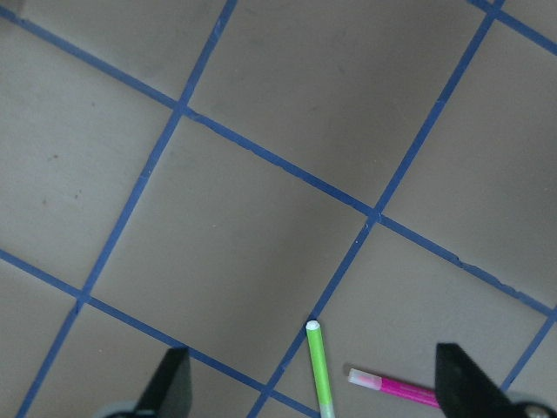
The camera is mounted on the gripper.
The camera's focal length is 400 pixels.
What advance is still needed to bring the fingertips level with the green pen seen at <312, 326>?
Still 0.279 meters.
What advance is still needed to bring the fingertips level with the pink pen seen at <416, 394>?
Still 0.284 meters.
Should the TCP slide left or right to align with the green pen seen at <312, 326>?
For the green pen seen at <312, 326>, it's right.
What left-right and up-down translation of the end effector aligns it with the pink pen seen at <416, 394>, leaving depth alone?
Just 0.143 meters right and 0.186 meters down.
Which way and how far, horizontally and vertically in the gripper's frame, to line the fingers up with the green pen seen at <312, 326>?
You'd move 0.022 meters right and 0.104 meters down.
